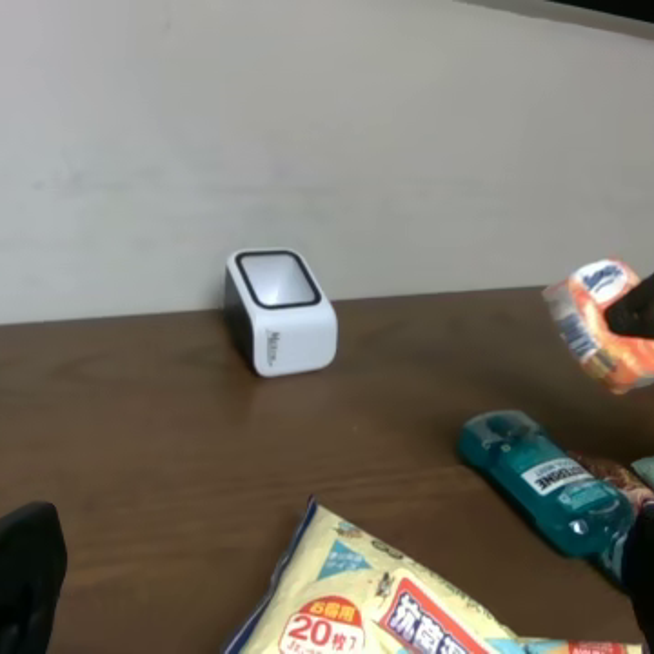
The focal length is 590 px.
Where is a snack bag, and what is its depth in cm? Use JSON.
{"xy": [624, 362], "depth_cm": 33.0}
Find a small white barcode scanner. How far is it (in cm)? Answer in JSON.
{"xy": [277, 307], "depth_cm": 56.4}
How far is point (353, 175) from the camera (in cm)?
68.9
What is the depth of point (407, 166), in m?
0.717
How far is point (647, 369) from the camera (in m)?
0.329
